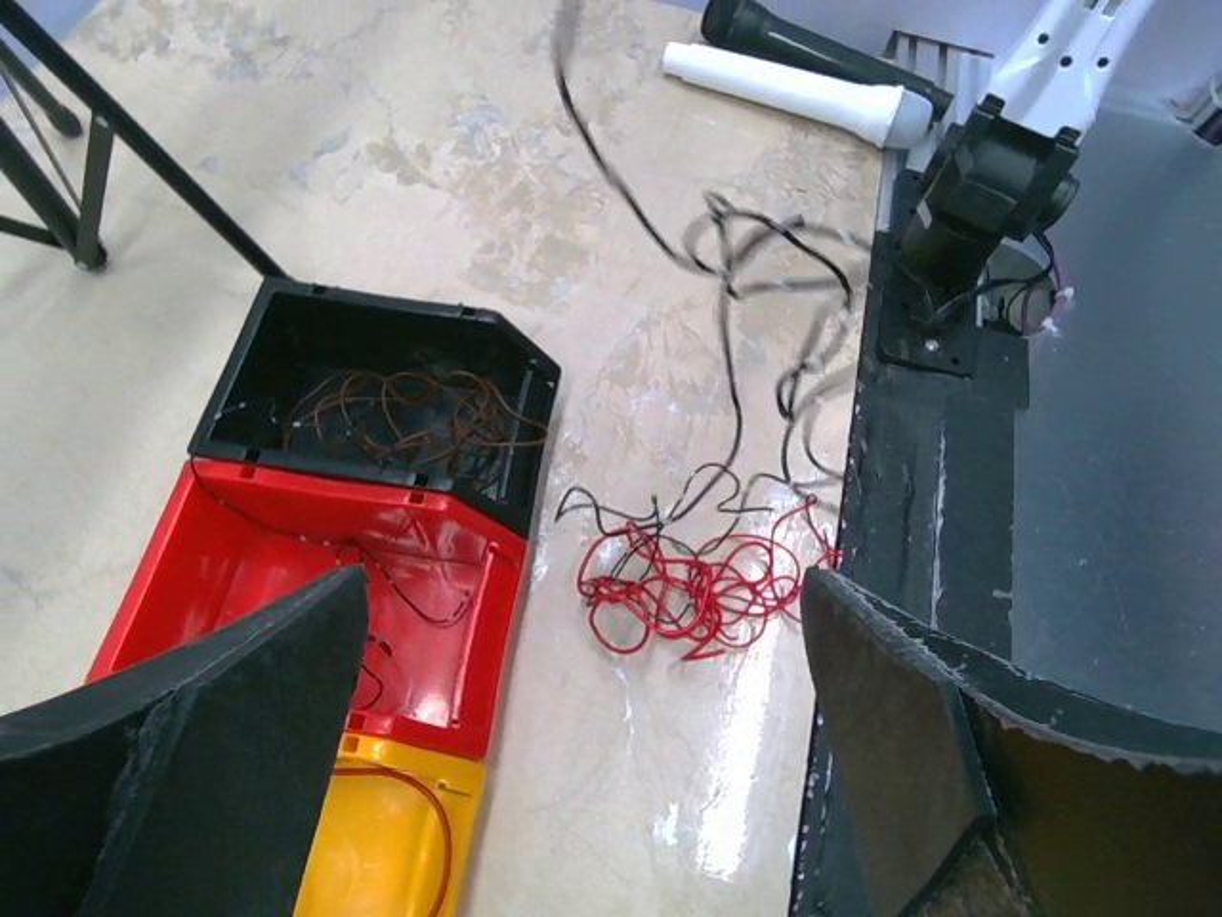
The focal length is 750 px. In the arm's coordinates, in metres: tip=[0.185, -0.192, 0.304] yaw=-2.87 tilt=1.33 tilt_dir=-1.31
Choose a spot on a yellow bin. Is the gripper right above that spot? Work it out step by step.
Yellow bin: pixel (388, 858)
Where the gripper would land: (571, 762)
Error right in the image ~ -0.091 m
Error up in the image ~ -0.047 m
Image right, in the arm's axes = (cos(yaw), sin(yaw)) = (cos(-2.87), sin(-2.87)) = (-0.963, -0.268)
Image up, in the arm's axes = (-sin(yaw), cos(yaw)) = (0.268, -0.963)
Move = error right * image right + error up * image up = -0.091 * (-0.963, -0.268) + (-0.047) * (0.268, -0.963) = (0.075, 0.070) m
Goal = tip + move = (0.185, -0.192) + (0.075, 0.070) = (0.260, -0.122) m
Distance to move = sqrt(0.075**2 + 0.070**2) = 0.103 m
Lined up (within 0.02 m)? 0.103 >= 0.02, so no
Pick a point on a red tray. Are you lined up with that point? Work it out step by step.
Red tray: pixel (249, 533)
Where the gripper would land: (571, 762)
Error right in the image ~ -0.191 m
Error up in the image ~ 0.122 m
Image right, in the arm's axes = (cos(yaw), sin(yaw)) = (cos(-2.87), sin(-2.87)) = (-0.963, -0.268)
Image up, in the arm's axes = (-sin(yaw), cos(yaw)) = (0.268, -0.963)
Move = error right * image right + error up * image up = -0.191 * (-0.963, -0.268) + 0.122 * (0.268, -0.963) = (0.217, -0.066) m
Goal = tip + move = (0.185, -0.192) + (0.217, -0.066) = (0.402, -0.258) m
Distance to move = sqrt(0.217**2 + (-0.066)**2) = 0.227 m
Lined up (within 0.02 m)? 0.227 >= 0.02, so no
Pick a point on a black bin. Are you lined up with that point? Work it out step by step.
Black bin: pixel (346, 383)
Where the gripper would land: (571, 762)
Error right in the image ~ -0.155 m
Error up in the image ~ 0.231 m
Image right, in the arm's axes = (cos(yaw), sin(yaw)) = (cos(-2.87), sin(-2.87)) = (-0.963, -0.268)
Image up, in the arm's axes = (-sin(yaw), cos(yaw)) = (0.268, -0.963)
Move = error right * image right + error up * image up = -0.155 * (-0.963, -0.268) + 0.231 * (0.268, -0.963) = (0.211, -0.181) m
Goal = tip + move = (0.185, -0.192) + (0.211, -0.181) = (0.396, -0.373) m
Distance to move = sqrt(0.211**2 + (-0.181)**2) = 0.278 m
Lined up (within 0.02 m)? 0.278 >= 0.02, so no
